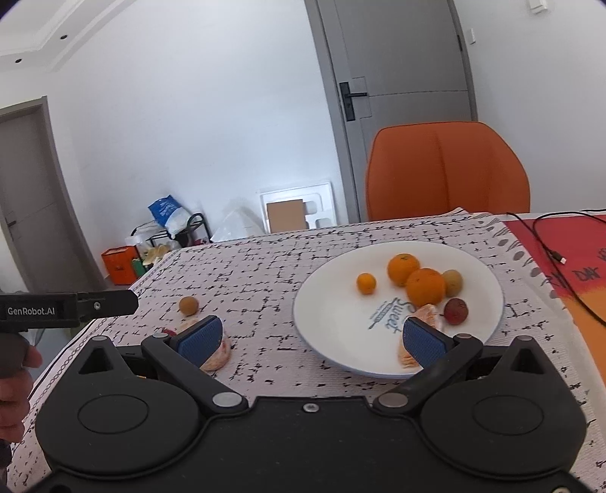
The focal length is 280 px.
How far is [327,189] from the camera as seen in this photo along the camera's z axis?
1699 millimetres

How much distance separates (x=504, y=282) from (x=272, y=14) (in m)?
1.819

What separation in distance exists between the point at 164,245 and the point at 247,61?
55.87 inches

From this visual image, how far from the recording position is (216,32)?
1.338 metres

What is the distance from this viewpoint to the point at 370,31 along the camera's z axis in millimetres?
1230

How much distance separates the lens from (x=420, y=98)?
136.8cm

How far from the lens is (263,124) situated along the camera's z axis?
160.3cm

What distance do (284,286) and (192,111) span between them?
1.756 metres

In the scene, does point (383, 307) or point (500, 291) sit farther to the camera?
point (383, 307)

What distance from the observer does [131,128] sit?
1.714m

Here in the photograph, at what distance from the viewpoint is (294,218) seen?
69.78 inches

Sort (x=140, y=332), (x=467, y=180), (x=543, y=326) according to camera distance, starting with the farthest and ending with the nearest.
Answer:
(x=467, y=180) → (x=140, y=332) → (x=543, y=326)

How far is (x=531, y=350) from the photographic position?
2.58 inches

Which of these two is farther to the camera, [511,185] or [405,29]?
[405,29]

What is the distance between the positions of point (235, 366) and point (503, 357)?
0.251m

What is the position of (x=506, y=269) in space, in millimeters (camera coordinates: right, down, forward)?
(247, 24, 296)

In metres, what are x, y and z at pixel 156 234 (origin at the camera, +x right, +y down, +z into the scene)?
(-1.177, -0.122, 1.925)
